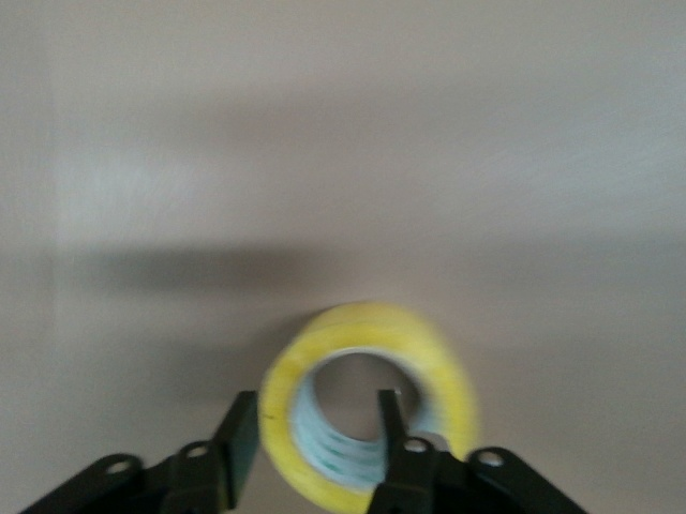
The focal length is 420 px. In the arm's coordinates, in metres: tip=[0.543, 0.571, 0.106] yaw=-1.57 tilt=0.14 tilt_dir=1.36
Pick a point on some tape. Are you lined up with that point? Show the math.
Tape: at (334, 468)
Where the gripper would land: (347, 343)
Gap right in the image ≈ -0.003 m
Gap up in the image ≈ -0.059 m
Image right, in the arm's axes = (cos(yaw), sin(yaw)) = (cos(-1.57), sin(-1.57)) = (0.001, -1.000)
Image up, in the arm's axes = (-sin(yaw), cos(yaw)) = (1.000, 0.001)
Move = gap right × image right + gap up × image up = -0.003 × (0.001, -1.000) + (-0.059) × (1.000, 0.001) = (-0.059, 0.003) m
New position = tip + move = (0.543, 0.571) + (-0.059, 0.003) = (0.484, 0.574) m
Length of the move = √((-0.059)² + 0.003²) = 0.059 m
Lined up (within 0.02 m)? 0.059 ≥ 0.02, so no
